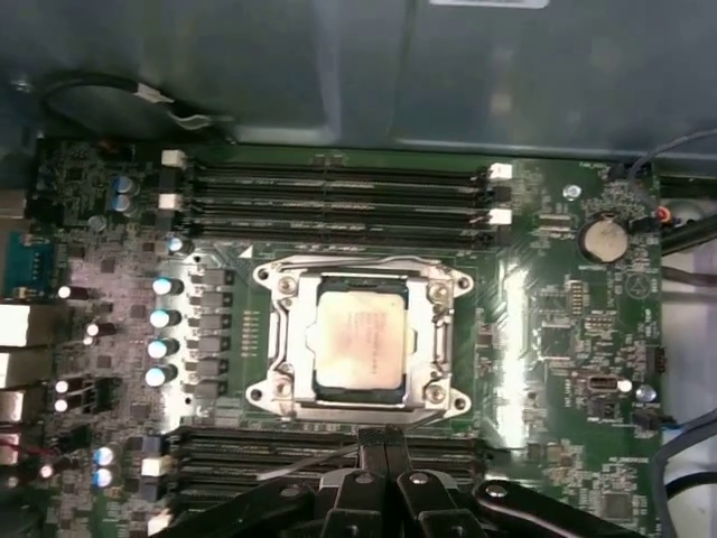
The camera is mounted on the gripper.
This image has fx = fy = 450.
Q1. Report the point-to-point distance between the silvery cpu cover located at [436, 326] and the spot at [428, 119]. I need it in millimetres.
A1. About 90 millimetres apart.

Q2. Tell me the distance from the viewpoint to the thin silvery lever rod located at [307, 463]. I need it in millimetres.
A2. Maybe 197 millimetres.

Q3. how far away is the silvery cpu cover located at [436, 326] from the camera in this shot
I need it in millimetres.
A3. 202 millimetres from the camera.

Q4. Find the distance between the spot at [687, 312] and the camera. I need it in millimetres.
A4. 225 millimetres.

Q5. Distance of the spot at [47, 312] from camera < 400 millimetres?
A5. Yes.

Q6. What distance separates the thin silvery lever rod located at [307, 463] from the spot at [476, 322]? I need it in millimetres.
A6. Approximately 100 millimetres.

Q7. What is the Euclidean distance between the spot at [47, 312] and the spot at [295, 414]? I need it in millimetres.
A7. Straight line: 117 millimetres.

